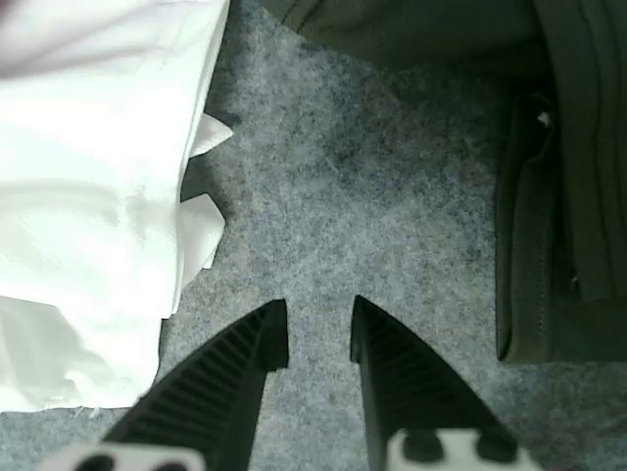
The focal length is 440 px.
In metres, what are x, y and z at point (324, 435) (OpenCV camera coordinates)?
(0.006, 0.091, 0.204)

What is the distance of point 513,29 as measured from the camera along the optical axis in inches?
5.98

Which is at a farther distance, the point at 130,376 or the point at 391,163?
the point at 130,376

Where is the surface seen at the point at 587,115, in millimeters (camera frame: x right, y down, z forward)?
(93, -41, 151)

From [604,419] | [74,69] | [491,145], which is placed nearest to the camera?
[74,69]

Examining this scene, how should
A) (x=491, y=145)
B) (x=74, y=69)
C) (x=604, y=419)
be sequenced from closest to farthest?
1. (x=74, y=69)
2. (x=491, y=145)
3. (x=604, y=419)

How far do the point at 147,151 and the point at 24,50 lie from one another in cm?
7.0

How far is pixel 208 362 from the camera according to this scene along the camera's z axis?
0.336 ft

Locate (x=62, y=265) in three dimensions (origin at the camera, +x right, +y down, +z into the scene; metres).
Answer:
(-0.077, 0.009, 0.138)

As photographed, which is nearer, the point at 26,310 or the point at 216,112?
the point at 216,112

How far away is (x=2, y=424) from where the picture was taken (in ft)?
0.727

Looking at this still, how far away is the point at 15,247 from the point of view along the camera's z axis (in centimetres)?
13.2

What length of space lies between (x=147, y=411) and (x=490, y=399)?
15.7 cm

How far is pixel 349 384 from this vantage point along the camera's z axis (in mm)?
196

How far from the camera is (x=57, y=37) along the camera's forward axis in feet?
0.541

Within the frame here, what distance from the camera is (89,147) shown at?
140 millimetres

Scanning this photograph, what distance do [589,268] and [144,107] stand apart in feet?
0.538

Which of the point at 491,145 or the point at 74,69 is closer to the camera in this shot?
the point at 74,69

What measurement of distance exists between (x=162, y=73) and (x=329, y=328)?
4.66 inches

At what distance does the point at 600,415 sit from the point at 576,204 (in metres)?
0.098

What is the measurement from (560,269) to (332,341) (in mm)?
96

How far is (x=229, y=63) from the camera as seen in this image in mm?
169

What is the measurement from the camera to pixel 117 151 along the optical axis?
14.3 cm
